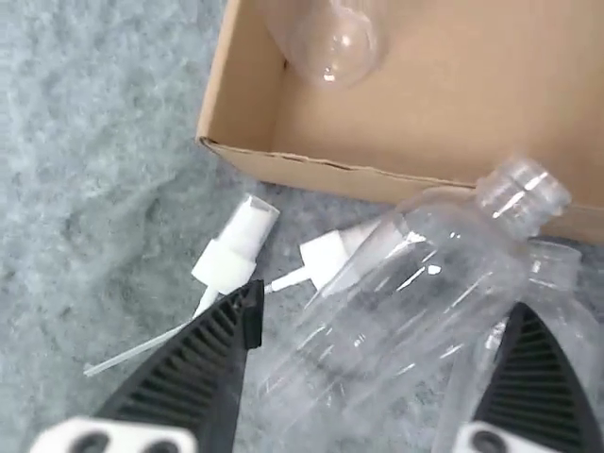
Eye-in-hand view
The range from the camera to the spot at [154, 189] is 27.4 centimetres.
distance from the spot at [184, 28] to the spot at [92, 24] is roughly 7.9 centimetres
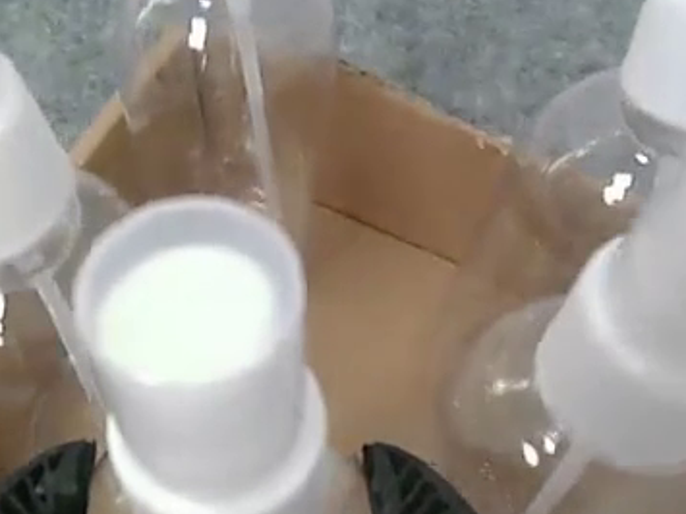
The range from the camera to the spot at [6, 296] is 14.7 centimetres.
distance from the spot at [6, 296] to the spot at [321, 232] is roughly 18.3 centimetres
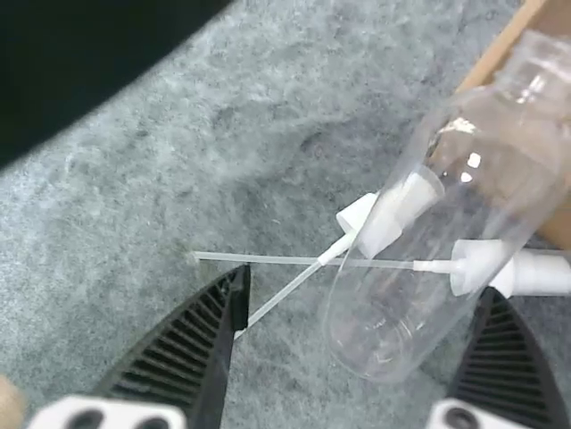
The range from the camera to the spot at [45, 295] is 19.4 centimetres.
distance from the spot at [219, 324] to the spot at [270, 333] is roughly 7.8 centimetres
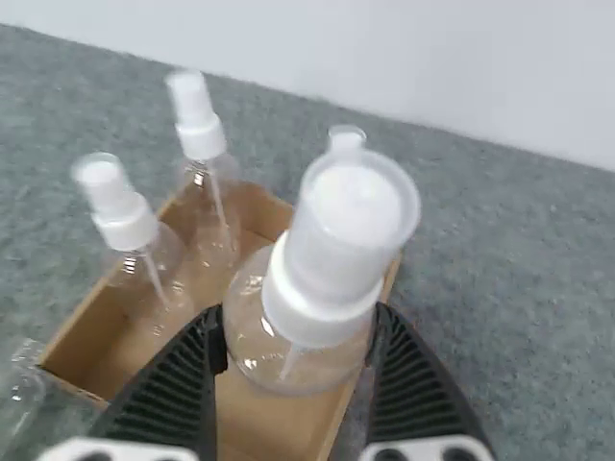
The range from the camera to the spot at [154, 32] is 52.3 centimetres.
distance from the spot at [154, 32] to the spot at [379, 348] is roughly 53.3 centimetres
